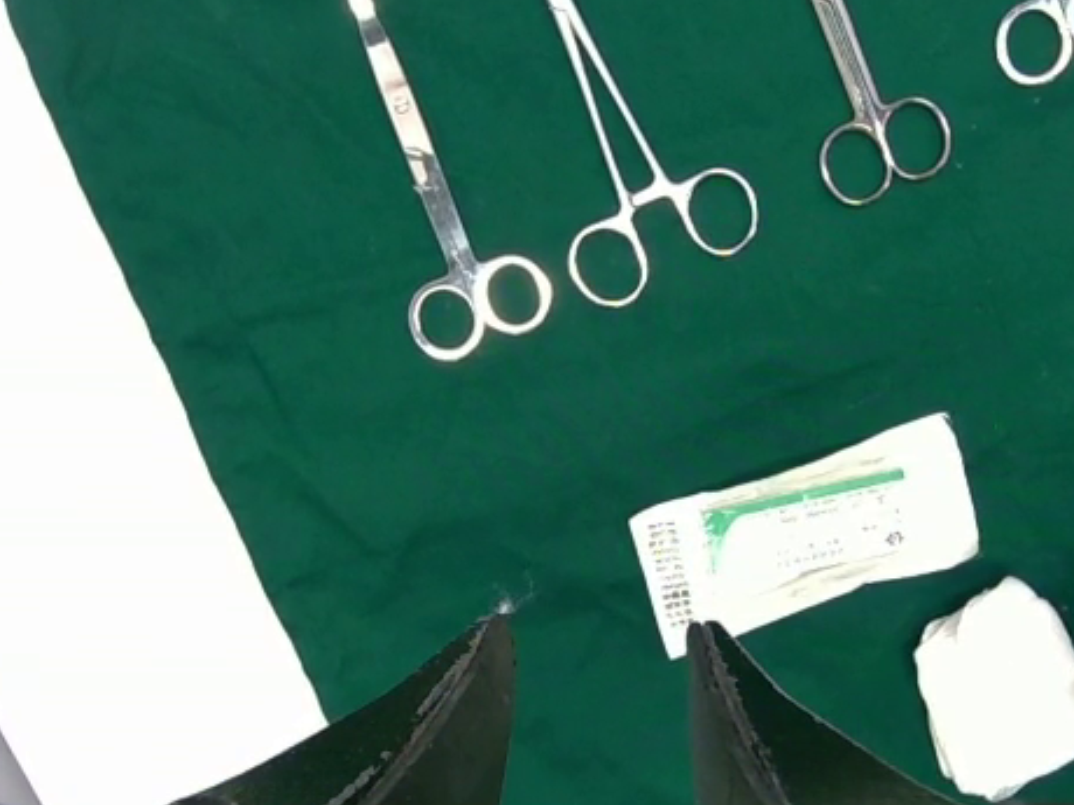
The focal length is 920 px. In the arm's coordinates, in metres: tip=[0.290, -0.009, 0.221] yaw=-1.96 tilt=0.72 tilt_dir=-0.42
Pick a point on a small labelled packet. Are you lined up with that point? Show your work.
Small labelled packet: at (748, 556)
Where the gripper would land if lowered straight down: (612, 491)
Offset right in the image ~ 0.052 m
Offset up in the image ~ -0.024 m
Image right, in the arm's axes = (cos(yaw), sin(yaw)) = (cos(-1.96), sin(-1.96)) = (-0.379, -0.925)
Image up, in the arm's axes = (-sin(yaw), cos(yaw)) = (0.925, -0.379)
Move = offset right * image right + offset up * image up = 0.052 * (-0.379, -0.925) + (-0.024) * (0.925, -0.379) = (-0.042, -0.039) m
Goal = tip + move = (0.290, -0.009) + (-0.042, -0.039) = (0.248, -0.048) m
Distance to move = sqrt((-0.042)**2 + (-0.039)**2) = 0.057 m
Lined up (within 0.02 m)? 0.057 >= 0.02, so no
